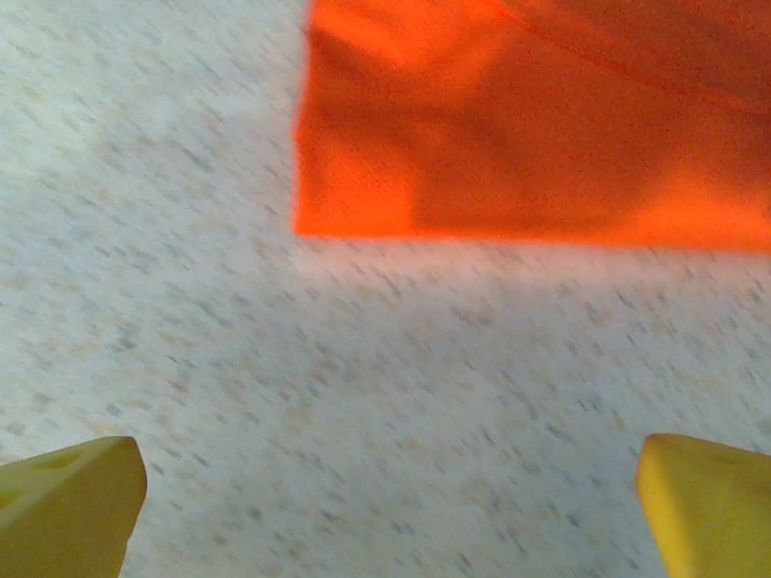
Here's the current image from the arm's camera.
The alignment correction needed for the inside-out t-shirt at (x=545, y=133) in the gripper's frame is 53 millimetres right and 42 millimetres up.
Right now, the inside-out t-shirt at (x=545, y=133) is 124 millimetres from the gripper tips.
